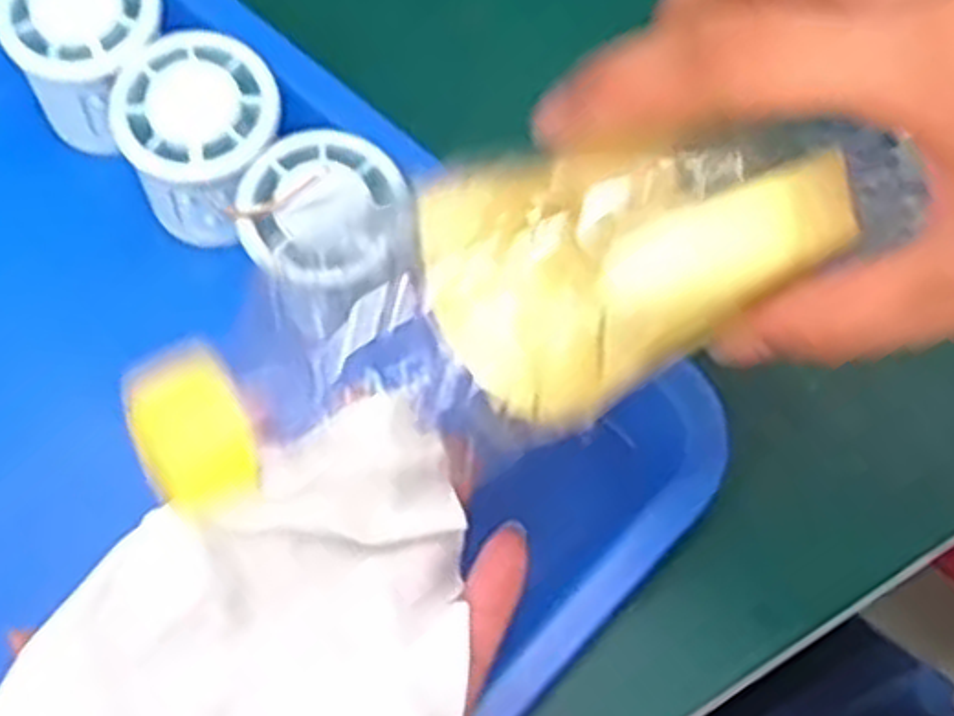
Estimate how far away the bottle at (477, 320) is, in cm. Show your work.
Edge pixels: (128, 374), (918, 229)
Real size ≈ 18.4 cm
Apparent size = √((918 − 128)² + (374 − 229)²) = 803 px
Focal length ≈ 1190 px
Distance from the camera = focal length × real size / apparent size = 1190 × 18.4 / 803 = 27.3 cm
